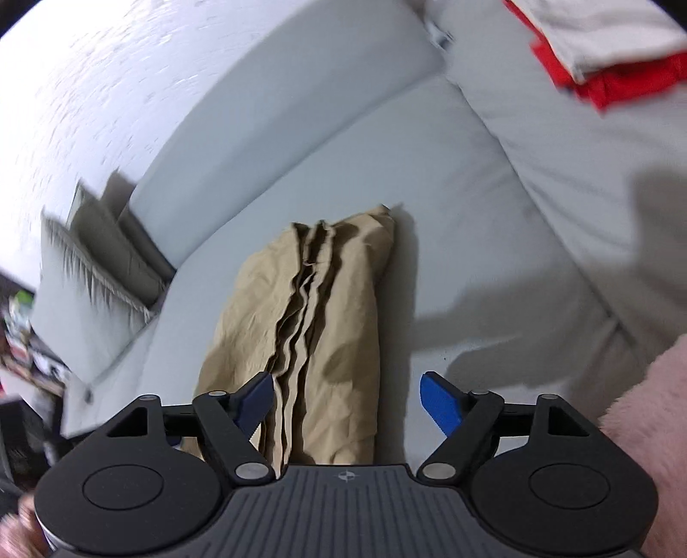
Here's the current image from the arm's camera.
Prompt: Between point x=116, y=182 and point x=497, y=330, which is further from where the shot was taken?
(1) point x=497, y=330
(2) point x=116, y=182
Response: (2) point x=116, y=182

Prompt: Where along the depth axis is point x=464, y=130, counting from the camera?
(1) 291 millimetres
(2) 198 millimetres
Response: (1) 291 millimetres

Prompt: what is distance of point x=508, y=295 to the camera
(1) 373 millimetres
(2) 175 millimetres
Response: (2) 175 millimetres

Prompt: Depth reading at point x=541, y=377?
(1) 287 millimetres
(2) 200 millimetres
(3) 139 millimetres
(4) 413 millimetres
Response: (3) 139 millimetres

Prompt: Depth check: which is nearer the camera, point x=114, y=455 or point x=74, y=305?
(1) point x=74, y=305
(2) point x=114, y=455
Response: (2) point x=114, y=455

